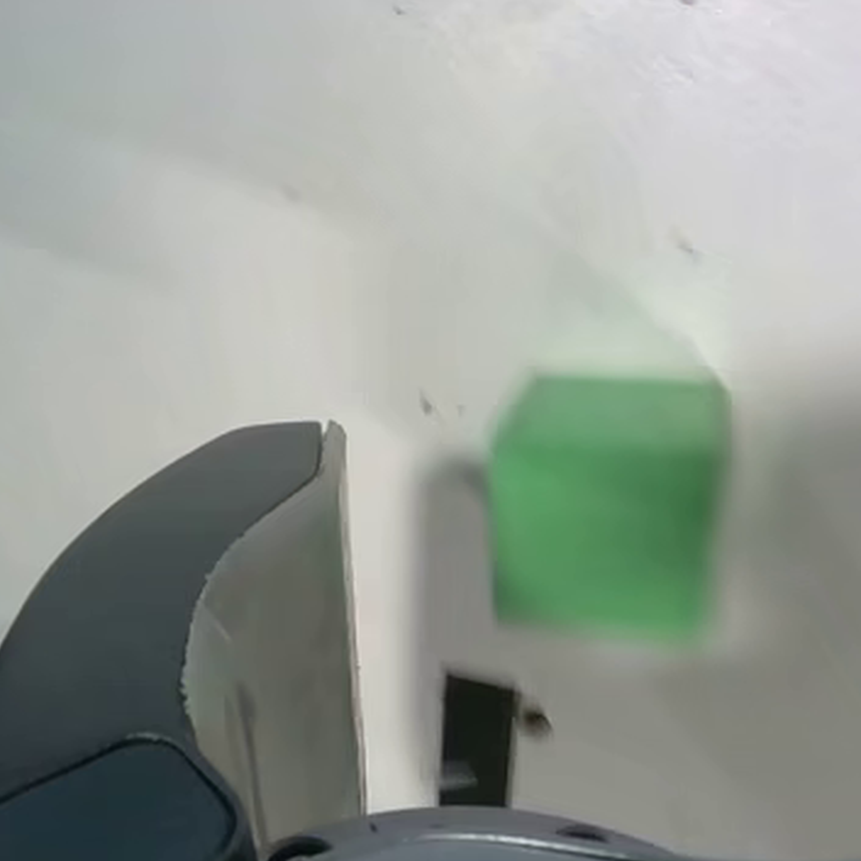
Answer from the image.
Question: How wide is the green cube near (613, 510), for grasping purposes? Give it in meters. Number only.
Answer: 0.040

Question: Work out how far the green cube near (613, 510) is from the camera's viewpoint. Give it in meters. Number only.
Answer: 0.171

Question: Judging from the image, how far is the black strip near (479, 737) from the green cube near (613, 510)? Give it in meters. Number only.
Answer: 0.104

